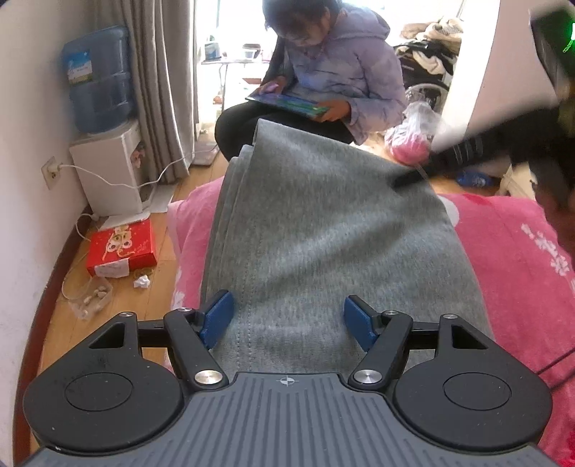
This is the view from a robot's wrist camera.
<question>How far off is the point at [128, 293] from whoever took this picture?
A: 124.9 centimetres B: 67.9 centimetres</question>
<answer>B</answer>
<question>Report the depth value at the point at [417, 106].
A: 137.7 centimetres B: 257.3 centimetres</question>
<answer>A</answer>
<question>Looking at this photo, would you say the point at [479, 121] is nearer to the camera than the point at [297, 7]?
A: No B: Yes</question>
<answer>A</answer>
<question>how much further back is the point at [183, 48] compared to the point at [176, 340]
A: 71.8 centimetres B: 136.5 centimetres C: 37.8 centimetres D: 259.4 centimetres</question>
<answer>A</answer>
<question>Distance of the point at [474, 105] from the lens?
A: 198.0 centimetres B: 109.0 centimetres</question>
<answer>B</answer>
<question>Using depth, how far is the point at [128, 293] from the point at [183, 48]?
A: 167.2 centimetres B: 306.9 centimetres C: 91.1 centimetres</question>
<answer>C</answer>
